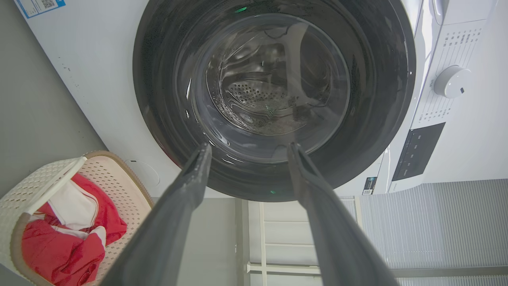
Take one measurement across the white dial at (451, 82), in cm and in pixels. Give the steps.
Real size ~ 5.9 cm
Endpoints: (446, 97), (458, 66)
Size in pixels = sqrt((458 - 446)**2 + (97 - 66)**2) = 33 px
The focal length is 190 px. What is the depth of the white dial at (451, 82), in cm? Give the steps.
Depth = focal length * real size / size in pixels = 190 * 5.9 / 33 = 34.0 cm
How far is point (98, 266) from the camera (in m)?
0.45
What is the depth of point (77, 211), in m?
0.43
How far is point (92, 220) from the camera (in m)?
0.47
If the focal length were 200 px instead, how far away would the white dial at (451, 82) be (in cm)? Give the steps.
Depth = focal length * real size / size in pixels = 200 * 5.9 / 33 = 35.8 cm
